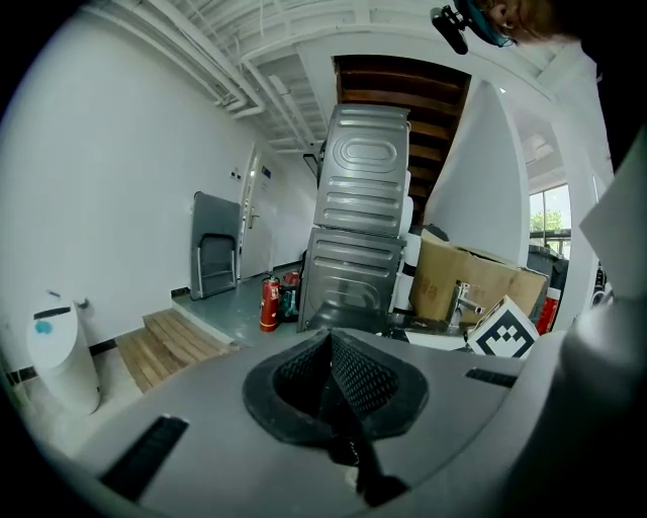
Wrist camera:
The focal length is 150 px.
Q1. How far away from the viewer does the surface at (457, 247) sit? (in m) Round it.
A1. Depth: 0.90 meters.

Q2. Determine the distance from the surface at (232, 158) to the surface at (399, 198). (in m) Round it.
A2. 2.07 meters

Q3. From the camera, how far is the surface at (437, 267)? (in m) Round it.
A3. About 0.67 meters from the camera.

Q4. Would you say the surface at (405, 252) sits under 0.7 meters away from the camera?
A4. No.

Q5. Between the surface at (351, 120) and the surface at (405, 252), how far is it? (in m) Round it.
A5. ~1.15 meters

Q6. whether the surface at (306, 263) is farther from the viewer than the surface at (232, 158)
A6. No.

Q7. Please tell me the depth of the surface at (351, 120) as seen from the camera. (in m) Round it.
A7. The depth is 0.75 meters.

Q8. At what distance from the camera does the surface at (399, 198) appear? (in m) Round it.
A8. I'd estimate 0.75 meters.

